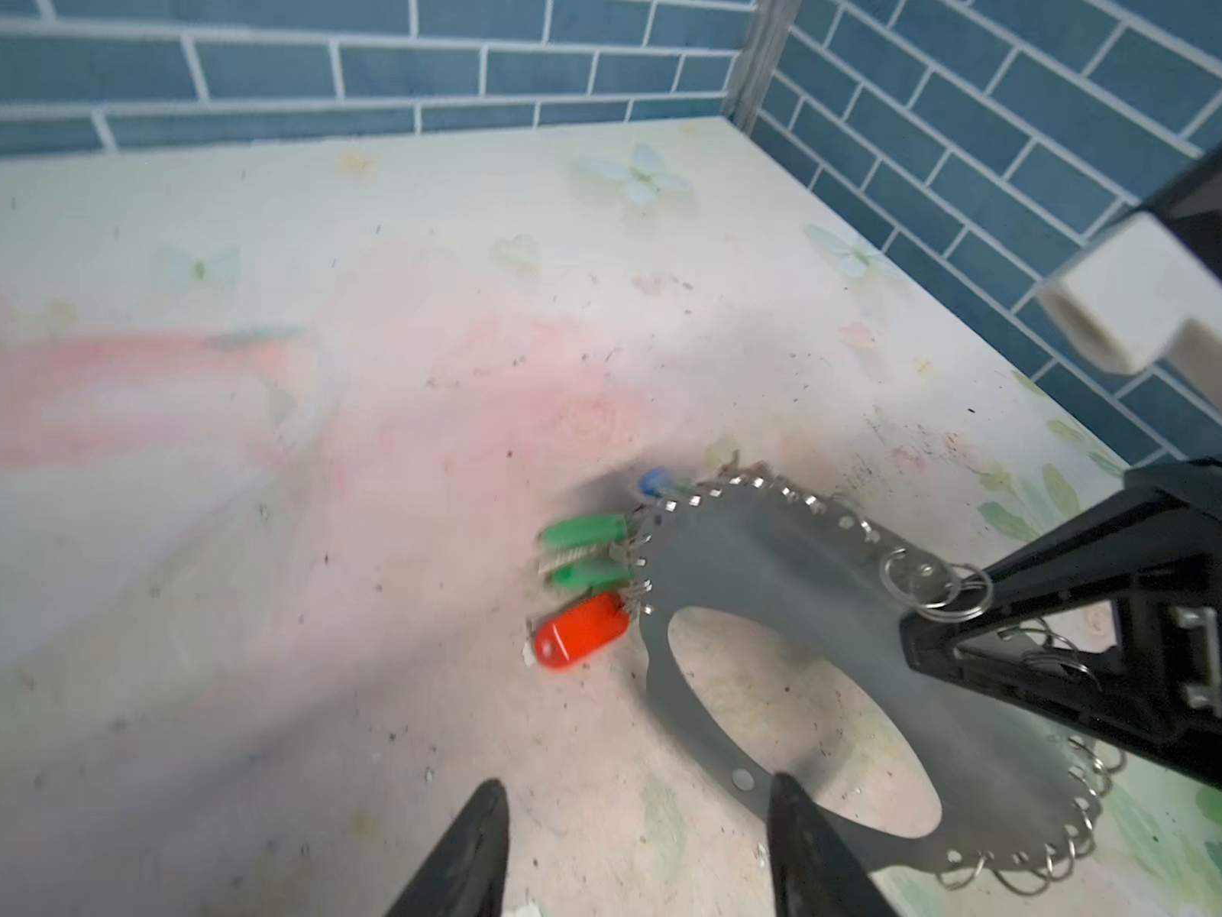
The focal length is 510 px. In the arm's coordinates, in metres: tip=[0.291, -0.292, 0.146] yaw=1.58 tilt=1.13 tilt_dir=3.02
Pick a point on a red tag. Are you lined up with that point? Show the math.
Red tag: pixel (593, 622)
Going straight down, the gripper lands at: (532, 862)
Offset right in the picture: about 0.019 m
Offset up in the picture: about 0.089 m
Picture right, in the arm's axes = (cos(yaw), sin(yaw)) = (cos(1.58), sin(1.58)) = (-0.009, 1.000)
Picture up, in the arm's axes = (-sin(yaw), cos(yaw)) = (-1.000, -0.009)
Move = offset right * picture right + offset up * picture up = 0.019 * (-0.009, 1.000) + 0.089 * (-1.000, -0.009) = (-0.089, 0.018) m
New position = tip + move = (0.291, -0.292) + (-0.089, 0.018) = (0.202, -0.274) m
Length of the move = sqrt((-0.089)^2 + 0.018^2) = 0.091 m
Lined up (within 0.02 m)? 0.091 >= 0.02, so no
